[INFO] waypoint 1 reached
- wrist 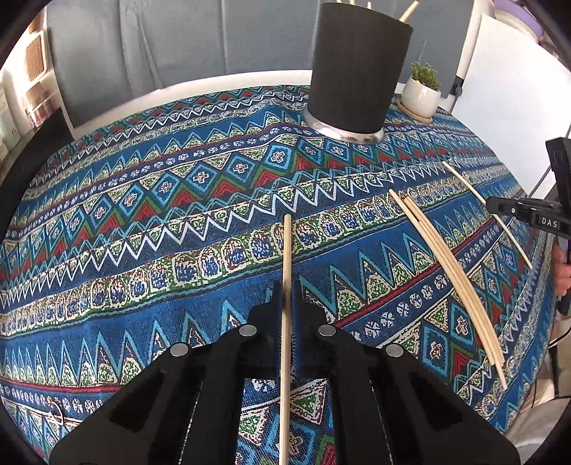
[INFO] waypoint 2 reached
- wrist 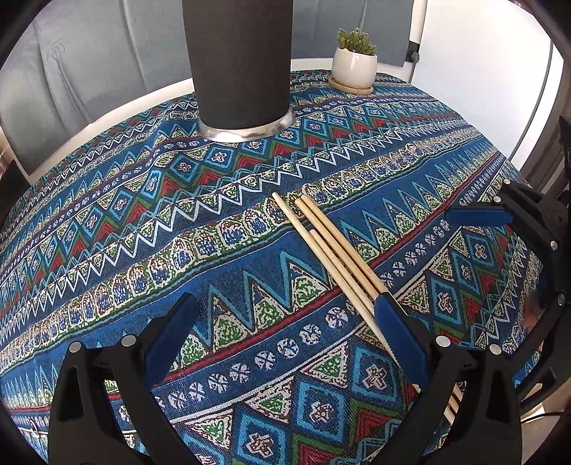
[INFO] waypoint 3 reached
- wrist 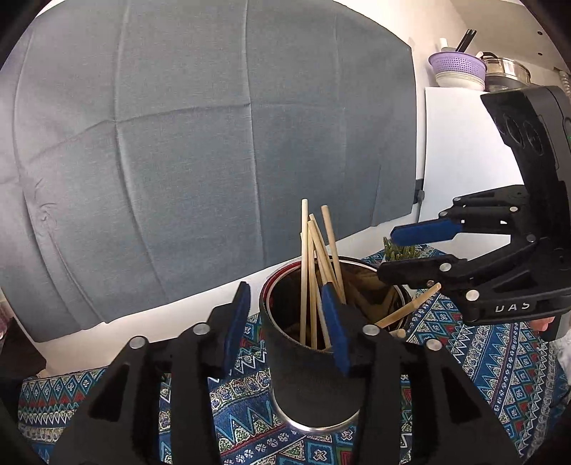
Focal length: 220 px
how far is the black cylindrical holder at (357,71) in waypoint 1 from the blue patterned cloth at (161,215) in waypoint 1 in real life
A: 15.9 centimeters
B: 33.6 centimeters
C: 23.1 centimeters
C
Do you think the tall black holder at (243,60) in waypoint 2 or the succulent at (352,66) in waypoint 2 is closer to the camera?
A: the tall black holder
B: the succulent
A
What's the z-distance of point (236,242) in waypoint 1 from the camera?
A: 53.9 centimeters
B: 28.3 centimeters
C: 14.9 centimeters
C
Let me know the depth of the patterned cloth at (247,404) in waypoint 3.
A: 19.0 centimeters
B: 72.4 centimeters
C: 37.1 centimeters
A
